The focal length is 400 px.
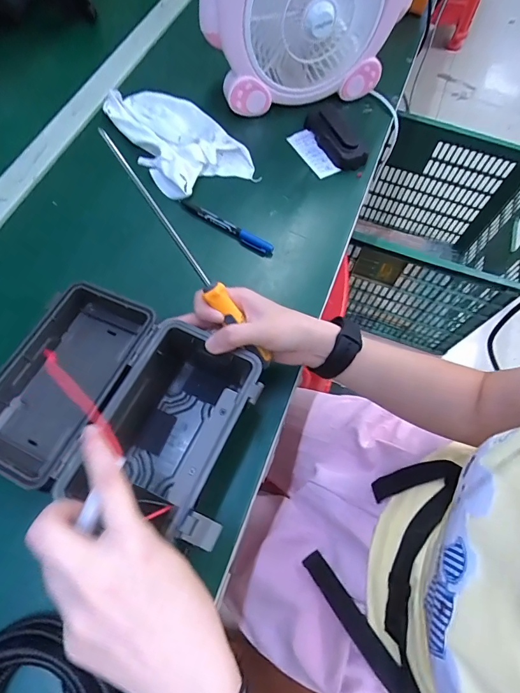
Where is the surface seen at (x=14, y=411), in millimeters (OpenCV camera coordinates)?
(-224, 59, 364)

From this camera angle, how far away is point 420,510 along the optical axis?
0.430 meters

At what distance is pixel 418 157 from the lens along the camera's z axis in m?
1.041

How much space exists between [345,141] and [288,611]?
1.938 feet

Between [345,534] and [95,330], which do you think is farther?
[345,534]

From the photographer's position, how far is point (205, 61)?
0.536 metres

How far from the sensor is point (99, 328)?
0.397m

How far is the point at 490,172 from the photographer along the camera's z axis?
3.364ft

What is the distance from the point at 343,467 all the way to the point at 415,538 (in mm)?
136

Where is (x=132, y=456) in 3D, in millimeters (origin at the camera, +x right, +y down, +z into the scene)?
(-123, 106, 384)

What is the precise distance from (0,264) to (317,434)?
54.4 cm

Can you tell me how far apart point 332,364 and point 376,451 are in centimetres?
18.8

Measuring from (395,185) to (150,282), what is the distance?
832 millimetres

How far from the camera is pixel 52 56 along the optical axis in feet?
2.382

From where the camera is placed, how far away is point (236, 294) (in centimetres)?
37.3

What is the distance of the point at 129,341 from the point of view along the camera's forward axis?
38.6 centimetres

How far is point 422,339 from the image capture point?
1.160 metres

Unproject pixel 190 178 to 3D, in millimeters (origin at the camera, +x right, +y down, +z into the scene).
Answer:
(-89, -215, 509)

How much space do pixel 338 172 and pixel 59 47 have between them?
0.572m

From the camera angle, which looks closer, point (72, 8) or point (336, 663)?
point (336, 663)

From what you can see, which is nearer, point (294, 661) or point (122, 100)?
point (294, 661)

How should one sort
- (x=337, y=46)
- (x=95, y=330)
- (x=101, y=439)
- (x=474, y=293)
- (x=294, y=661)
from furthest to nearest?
(x=474, y=293) > (x=337, y=46) > (x=294, y=661) > (x=95, y=330) > (x=101, y=439)

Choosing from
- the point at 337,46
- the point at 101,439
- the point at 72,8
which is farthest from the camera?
the point at 72,8
